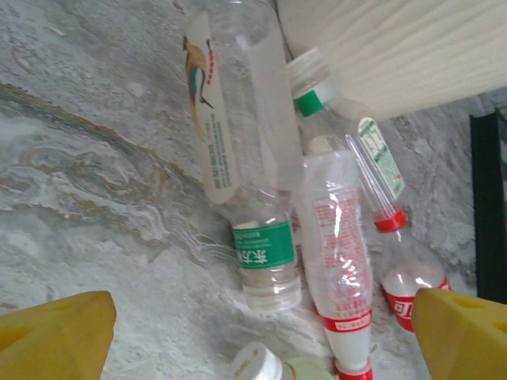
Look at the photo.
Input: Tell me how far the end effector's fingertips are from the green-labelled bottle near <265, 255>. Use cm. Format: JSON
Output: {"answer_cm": 10.7}
